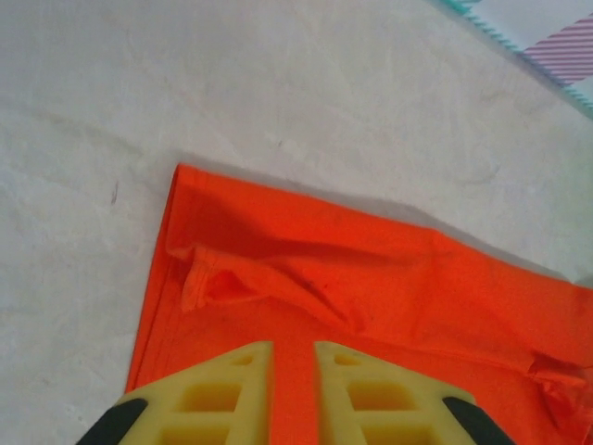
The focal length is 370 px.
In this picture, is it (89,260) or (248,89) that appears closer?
(89,260)

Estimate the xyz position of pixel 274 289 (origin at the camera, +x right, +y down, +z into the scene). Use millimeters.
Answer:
(-10, 40, 218)

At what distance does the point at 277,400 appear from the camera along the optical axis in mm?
245

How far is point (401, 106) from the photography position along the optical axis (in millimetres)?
311

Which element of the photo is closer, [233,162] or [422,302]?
[233,162]

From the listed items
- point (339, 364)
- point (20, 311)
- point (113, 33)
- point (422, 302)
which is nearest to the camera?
point (339, 364)

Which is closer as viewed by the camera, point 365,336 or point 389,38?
point 365,336

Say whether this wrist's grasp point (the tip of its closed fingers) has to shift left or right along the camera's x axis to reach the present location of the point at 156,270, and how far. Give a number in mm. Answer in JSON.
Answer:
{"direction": "left", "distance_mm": 83}

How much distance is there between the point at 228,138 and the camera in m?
0.246

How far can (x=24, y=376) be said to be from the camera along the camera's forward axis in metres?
0.191

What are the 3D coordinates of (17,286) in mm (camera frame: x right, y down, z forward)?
(-146, 34, 192)

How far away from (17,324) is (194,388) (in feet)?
0.577

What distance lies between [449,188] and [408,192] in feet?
0.162

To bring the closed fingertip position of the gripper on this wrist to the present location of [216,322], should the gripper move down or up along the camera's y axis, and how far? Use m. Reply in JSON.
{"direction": "down", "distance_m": 0.028}

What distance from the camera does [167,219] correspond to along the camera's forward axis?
22.5cm

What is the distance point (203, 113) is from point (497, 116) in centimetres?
29.4

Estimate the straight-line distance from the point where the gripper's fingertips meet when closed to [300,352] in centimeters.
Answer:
17.1

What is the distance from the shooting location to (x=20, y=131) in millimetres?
197

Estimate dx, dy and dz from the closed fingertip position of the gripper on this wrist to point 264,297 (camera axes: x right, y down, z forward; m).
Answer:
(-0.019, 0.014, 0.153)

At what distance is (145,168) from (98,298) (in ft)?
0.266

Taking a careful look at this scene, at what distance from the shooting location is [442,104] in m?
0.332

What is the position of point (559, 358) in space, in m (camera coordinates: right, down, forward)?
(0.262, 0.132, 0.352)

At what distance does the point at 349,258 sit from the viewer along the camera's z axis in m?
0.260

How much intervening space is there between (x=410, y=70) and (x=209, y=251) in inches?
9.67

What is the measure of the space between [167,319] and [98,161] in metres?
0.102

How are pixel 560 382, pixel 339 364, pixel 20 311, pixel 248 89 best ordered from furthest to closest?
pixel 560 382 > pixel 248 89 > pixel 20 311 > pixel 339 364

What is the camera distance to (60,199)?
0.203m
